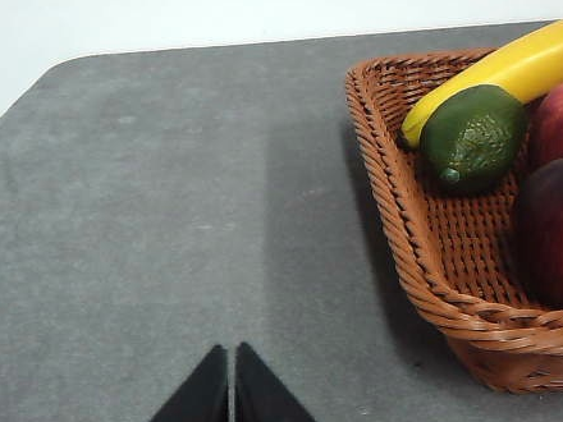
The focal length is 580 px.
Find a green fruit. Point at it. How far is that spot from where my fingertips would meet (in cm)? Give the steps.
Where the fingertips would meet: at (237, 361), depth ≈ 12.3 cm
Green fruit: at (471, 138), depth ≈ 33.1 cm
Forward = object depth − fingertip depth = 33.1 − 12.3 = 20.8 cm
Right of the fingertips ≈ 13.4 cm
Down from the fingertips ≈ -7.7 cm
Distance = √(forward² + right² + down²) = √(20.8² + 13.4² + (-7.7)²) = 25.9 cm
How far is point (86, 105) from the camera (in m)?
0.588
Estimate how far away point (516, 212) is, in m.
0.272
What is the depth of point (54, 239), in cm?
38.0
